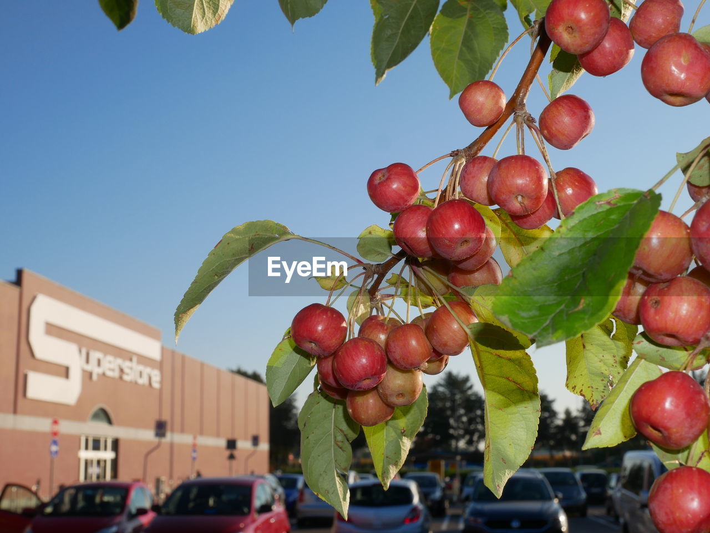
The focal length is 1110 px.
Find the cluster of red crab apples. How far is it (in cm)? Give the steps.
Position in the image: (379, 355)
Edges: (299, 347), (467, 344)
Size in the image = sqrt((467 - 299)^2 + (347 - 344)^2) = 168 px
Real size ≈ 8.3 cm
Depth = focal length * real size / size in the image = 1110 * 8.3 / 168 = 54.8 cm
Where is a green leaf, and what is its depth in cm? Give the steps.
Position in the image: (577, 268)
Edges: (519, 329), (651, 192)
Size in the image = sqrt((651 - 519)^2 + (329 - 192)^2) = 190 px
Real size ≈ 6.5 cm
Depth = focal length * real size / size in the image = 1110 * 6.5 / 190 = 38.0 cm
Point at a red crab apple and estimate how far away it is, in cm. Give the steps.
Position in the image: (664, 249)
Edges: (650, 280), (677, 216)
Size in the image = sqrt((677 - 650)^2 + (280 - 216)^2) = 69 px
Real size ≈ 2.6 cm
Depth = focal length * real size / size in the image = 1110 * 2.6 / 69 = 41.8 cm
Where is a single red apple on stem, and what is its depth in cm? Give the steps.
Position in the image: (319, 329)
Edges: (291, 325), (346, 333)
Size in the image = sqrt((346 - 291)^2 + (333 - 325)^2) = 56 px
Real size ≈ 2.8 cm
Depth = focal length * real size / size in the image = 1110 * 2.8 / 56 = 55.5 cm
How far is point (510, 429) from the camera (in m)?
0.53
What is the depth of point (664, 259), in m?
0.41
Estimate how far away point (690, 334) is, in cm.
42.2
